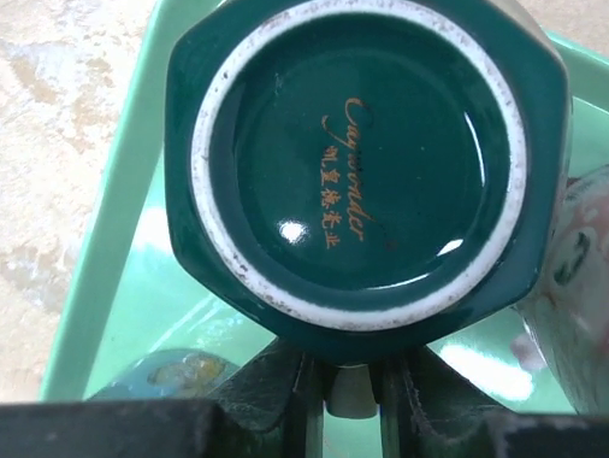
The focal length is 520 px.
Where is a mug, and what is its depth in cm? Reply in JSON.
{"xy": [368, 100], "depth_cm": 7.4}
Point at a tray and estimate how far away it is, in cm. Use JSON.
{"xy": [137, 311], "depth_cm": 21.6}
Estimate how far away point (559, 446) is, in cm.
3.1
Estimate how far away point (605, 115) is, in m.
0.182
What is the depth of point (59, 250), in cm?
21.6
